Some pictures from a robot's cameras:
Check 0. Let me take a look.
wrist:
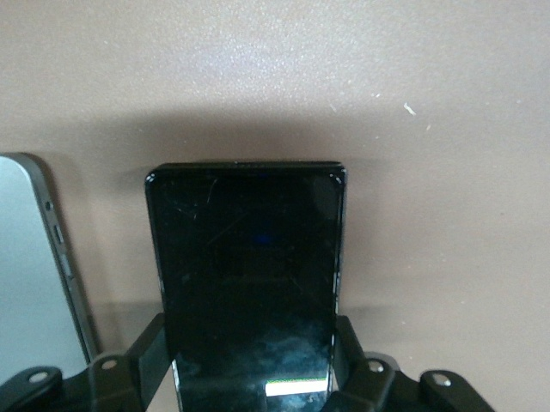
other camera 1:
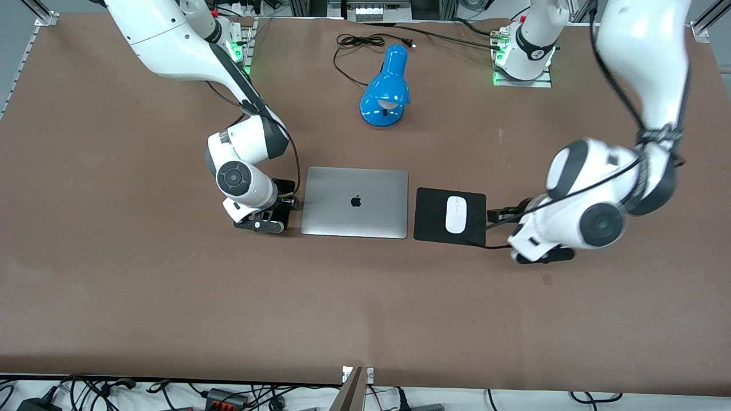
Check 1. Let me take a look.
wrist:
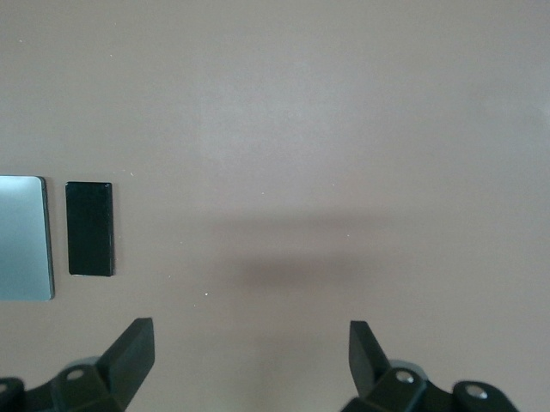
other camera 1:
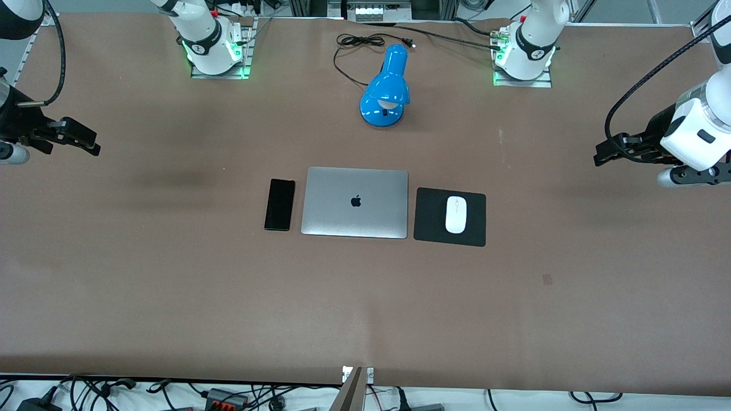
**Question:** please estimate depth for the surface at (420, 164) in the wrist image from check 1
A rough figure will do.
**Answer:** Estimated at 53 cm.

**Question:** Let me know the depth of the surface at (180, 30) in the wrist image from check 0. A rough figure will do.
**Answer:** The surface at (180, 30) in the wrist image from check 0 sits about 12 cm away.

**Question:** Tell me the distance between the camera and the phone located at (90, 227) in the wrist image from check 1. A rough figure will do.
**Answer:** Depth: 54 cm.

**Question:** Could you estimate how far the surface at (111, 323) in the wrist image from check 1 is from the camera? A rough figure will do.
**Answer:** It's roughly 57 cm from the lens.

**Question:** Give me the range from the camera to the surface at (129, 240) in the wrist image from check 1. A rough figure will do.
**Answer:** It's roughly 55 cm from the lens.

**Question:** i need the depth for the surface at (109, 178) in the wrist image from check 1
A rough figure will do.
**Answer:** Estimated at 54 cm.

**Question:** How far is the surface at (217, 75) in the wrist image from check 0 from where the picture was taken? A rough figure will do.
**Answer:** That's 12 cm.

